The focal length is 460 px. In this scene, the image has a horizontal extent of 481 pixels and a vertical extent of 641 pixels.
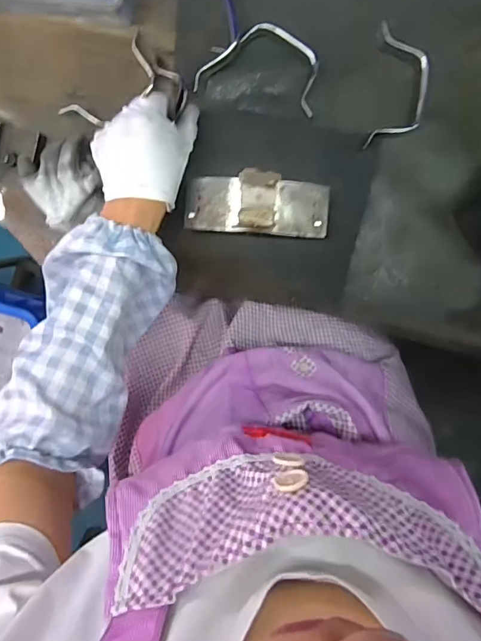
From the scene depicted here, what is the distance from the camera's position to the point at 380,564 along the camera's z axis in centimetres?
26.8

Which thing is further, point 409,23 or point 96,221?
point 409,23

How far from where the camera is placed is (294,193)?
42.7 cm

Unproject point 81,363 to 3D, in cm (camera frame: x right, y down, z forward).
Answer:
(-13.5, 3.4, 38.6)

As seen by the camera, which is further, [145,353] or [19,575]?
[145,353]

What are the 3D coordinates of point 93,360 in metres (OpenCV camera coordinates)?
(-0.128, 0.031, 0.392)

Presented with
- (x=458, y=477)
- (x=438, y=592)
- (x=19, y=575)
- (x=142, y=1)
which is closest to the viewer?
(x=438, y=592)

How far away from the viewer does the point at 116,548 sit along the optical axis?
28.3cm

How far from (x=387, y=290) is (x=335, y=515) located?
0.998 feet

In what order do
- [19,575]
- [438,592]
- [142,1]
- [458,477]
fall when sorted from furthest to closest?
[142,1]
[458,477]
[19,575]
[438,592]

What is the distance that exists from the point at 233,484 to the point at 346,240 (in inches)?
11.50

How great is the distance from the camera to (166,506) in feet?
0.991

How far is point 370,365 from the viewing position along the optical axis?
53.0cm

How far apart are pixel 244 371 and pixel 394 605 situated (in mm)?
267

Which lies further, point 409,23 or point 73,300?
point 409,23

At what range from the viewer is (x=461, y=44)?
46.1 centimetres

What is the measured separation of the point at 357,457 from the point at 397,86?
38.2 centimetres

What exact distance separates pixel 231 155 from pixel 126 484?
1.085 feet

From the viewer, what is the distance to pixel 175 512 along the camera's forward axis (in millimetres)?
298

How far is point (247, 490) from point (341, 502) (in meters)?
0.063

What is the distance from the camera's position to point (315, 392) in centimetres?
48.0

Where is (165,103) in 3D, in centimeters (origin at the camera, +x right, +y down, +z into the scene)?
(-7.0, -20.1, 39.8)

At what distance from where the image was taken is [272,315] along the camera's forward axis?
57.5cm
